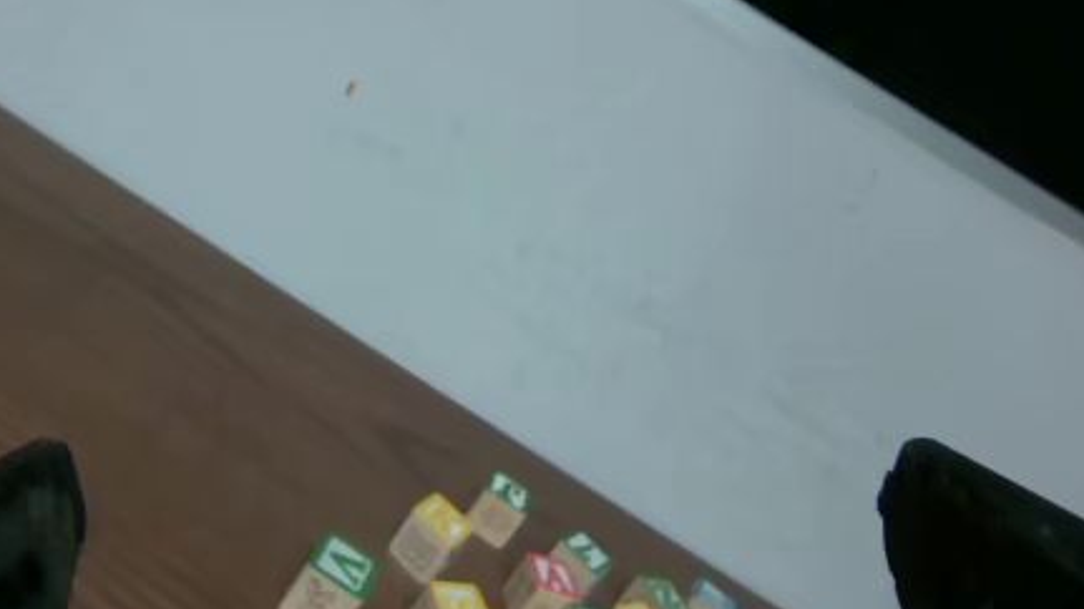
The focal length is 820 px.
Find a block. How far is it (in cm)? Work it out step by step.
Pixel: (338, 577)
Endpoints: (303, 570), (357, 608)
Span in pixels = √((357 - 303)² + (608 - 570)²) = 66 px
Physical span ≈ 2.9 cm
Depth = focal length · physical span / span in pixels = 820 · 2.9 / 66 = 36.0 cm
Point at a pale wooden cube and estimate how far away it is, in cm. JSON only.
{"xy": [539, 587], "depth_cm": 44.5}
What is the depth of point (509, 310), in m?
0.627
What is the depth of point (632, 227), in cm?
60.2
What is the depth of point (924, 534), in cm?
8.8
